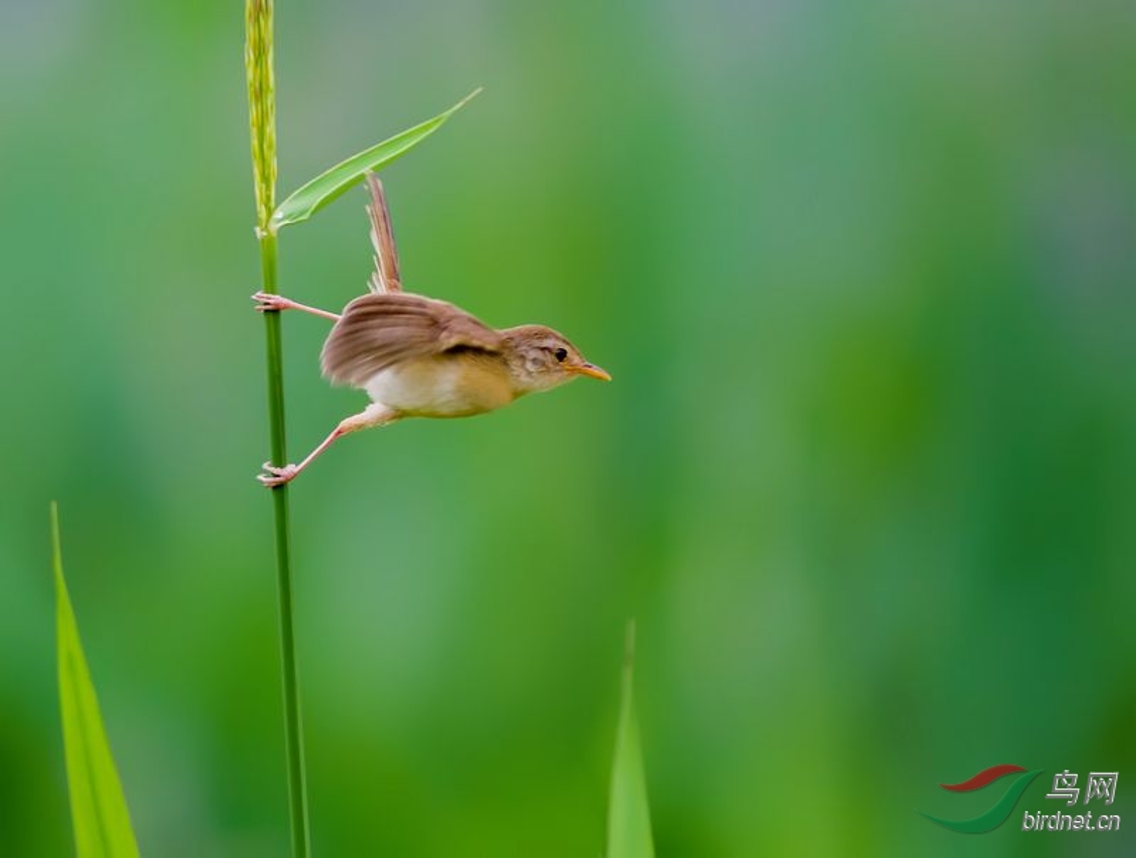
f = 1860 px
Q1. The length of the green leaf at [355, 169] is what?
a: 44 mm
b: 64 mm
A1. b: 64 mm

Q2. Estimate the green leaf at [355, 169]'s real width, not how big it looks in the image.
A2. 7 mm.

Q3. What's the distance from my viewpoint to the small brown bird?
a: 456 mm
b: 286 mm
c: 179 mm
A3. a: 456 mm

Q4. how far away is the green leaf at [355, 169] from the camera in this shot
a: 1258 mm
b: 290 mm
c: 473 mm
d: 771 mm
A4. c: 473 mm

